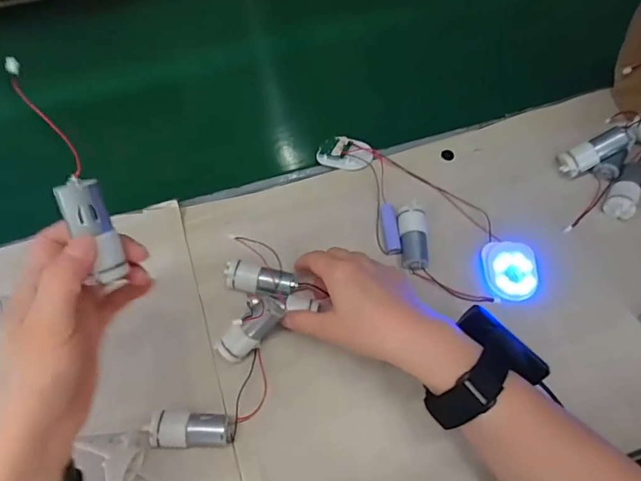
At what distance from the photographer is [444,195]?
0.467 meters

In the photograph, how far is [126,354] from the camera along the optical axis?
0.393 metres

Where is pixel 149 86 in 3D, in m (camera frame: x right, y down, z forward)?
(-0.287, -0.259, 0.765)

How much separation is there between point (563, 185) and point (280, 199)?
0.977 feet

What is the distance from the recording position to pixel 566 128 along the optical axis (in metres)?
0.516

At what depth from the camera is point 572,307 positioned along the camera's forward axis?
420 mm

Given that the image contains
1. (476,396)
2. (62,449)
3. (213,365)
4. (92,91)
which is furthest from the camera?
(92,91)

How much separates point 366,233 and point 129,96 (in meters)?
0.532

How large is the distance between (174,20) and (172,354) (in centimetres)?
56.2

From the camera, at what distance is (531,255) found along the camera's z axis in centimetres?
43.7

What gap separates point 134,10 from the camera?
0.710 metres

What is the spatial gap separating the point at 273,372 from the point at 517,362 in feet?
0.624

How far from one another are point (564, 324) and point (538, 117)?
23.4 cm

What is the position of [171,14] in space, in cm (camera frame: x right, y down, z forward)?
(-23.4, -35.5, 71.9)

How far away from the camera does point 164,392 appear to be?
1.263 ft

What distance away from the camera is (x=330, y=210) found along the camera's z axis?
0.468 meters

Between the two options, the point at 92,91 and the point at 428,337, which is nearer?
the point at 428,337

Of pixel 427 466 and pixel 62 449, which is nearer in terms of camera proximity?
pixel 62 449

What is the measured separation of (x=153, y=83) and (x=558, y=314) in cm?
68.8

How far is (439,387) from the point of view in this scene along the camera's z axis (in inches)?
12.37

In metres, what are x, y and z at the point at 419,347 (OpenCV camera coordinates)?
(0.069, 0.075, 0.323)

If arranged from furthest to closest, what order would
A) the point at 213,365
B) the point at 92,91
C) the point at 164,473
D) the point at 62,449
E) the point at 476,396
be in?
1. the point at 92,91
2. the point at 213,365
3. the point at 164,473
4. the point at 476,396
5. the point at 62,449

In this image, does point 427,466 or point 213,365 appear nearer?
point 427,466
